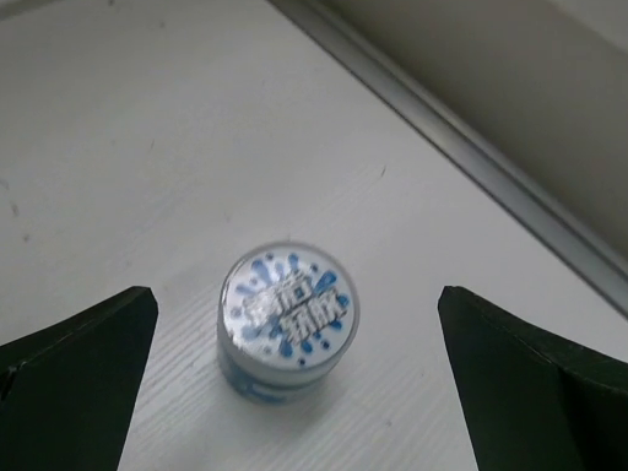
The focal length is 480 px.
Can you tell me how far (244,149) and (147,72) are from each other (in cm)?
9.6

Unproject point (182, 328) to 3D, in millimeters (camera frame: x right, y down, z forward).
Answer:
(-74, 52, 268)

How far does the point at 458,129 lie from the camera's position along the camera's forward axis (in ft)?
1.324

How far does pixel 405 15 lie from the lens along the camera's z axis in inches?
15.84

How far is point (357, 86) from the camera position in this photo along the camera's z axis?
384 millimetres

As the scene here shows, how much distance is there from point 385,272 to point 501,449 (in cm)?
20.8

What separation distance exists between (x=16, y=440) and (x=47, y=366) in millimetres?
14

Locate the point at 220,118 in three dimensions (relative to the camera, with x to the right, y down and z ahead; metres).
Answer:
(-0.067, -0.084, 0.344)

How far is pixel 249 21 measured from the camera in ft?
1.306

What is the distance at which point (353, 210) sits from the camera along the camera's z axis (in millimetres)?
328

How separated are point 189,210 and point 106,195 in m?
0.052

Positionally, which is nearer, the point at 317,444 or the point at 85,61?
the point at 317,444

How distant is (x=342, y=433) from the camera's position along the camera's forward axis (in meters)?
0.257

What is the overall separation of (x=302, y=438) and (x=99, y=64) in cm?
29.1

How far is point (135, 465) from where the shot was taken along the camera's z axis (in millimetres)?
232

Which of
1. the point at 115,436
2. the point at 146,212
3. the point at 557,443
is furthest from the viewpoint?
the point at 146,212

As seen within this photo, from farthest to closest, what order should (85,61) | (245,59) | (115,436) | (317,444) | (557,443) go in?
1. (245,59)
2. (85,61)
3. (317,444)
4. (115,436)
5. (557,443)

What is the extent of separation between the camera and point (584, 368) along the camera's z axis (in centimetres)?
8.1

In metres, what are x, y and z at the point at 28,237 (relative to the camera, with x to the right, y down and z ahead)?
(-0.165, 0.001, 0.276)

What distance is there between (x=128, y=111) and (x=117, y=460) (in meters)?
0.266

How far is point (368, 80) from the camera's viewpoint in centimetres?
40.6

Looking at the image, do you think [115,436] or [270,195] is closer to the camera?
[115,436]

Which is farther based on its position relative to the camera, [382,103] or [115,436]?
[382,103]
